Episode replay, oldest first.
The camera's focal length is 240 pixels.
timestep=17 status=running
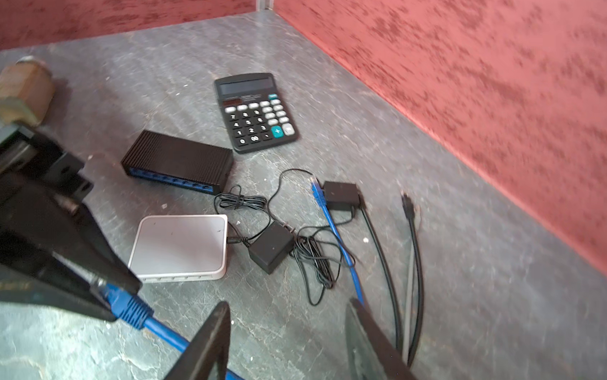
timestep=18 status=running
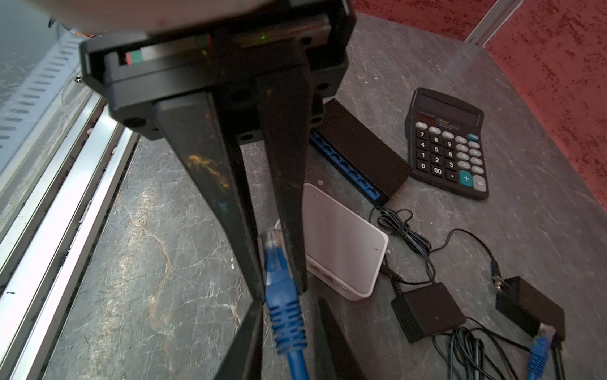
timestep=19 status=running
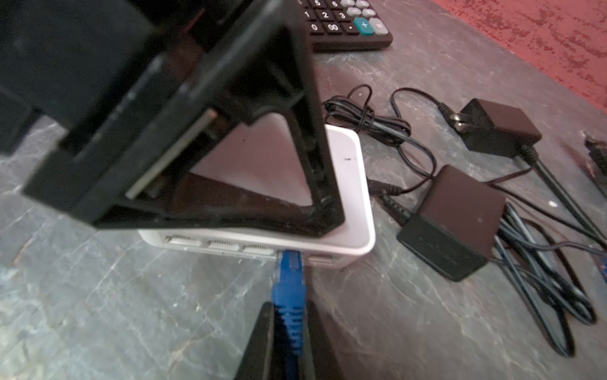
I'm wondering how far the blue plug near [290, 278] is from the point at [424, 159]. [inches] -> 5.7 in
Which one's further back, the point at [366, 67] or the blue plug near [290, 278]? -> the point at [366, 67]
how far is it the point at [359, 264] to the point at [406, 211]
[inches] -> 1.7 in
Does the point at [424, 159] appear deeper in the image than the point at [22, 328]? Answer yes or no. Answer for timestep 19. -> yes
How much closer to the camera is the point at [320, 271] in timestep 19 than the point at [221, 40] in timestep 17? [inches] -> 17.9 in
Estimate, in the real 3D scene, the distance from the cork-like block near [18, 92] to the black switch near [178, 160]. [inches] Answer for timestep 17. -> 9.8 in
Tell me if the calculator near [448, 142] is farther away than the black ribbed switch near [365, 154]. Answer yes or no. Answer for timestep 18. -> yes
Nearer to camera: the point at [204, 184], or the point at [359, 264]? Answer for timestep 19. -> the point at [204, 184]
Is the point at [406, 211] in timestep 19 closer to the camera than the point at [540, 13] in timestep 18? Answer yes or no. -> yes
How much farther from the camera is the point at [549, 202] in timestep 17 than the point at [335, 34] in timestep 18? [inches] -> 13.8 in
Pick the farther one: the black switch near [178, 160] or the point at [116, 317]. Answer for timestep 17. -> the black switch near [178, 160]
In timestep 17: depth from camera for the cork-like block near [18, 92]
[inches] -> 12.2 in
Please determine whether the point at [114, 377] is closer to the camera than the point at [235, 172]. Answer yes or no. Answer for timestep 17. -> yes
